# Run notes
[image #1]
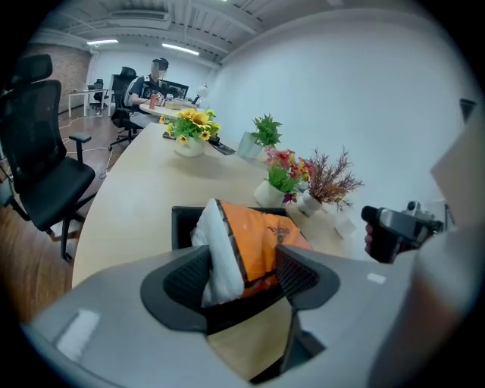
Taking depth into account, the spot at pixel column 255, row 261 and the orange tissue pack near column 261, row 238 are 1.8cm apart.
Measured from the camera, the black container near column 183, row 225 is 12.8cm away.
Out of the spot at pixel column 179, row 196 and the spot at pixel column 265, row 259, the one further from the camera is the spot at pixel column 179, row 196.
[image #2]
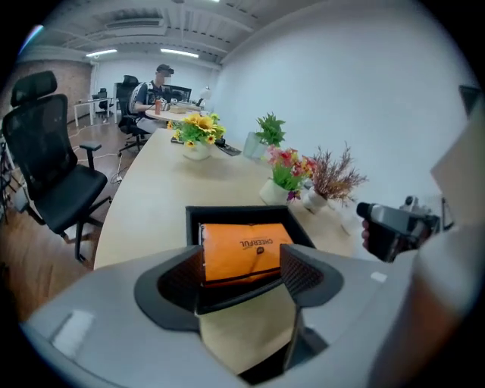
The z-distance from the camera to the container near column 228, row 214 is 18.0cm.
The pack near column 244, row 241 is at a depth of 14.6cm.
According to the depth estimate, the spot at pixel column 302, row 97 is 86.8cm from the camera.
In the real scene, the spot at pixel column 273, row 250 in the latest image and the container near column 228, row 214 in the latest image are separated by 8.8cm, point to point.
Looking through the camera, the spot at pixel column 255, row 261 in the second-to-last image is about 7.4cm away.
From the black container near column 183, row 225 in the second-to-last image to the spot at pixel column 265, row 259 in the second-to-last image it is 10.2cm.
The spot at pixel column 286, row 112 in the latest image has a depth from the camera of 105.5cm.
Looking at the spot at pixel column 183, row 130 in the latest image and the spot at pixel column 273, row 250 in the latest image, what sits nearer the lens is the spot at pixel column 273, row 250 in the latest image.
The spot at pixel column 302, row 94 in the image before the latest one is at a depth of 85.7cm.
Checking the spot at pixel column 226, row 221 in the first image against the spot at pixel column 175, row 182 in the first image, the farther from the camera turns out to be the spot at pixel column 175, row 182 in the first image.
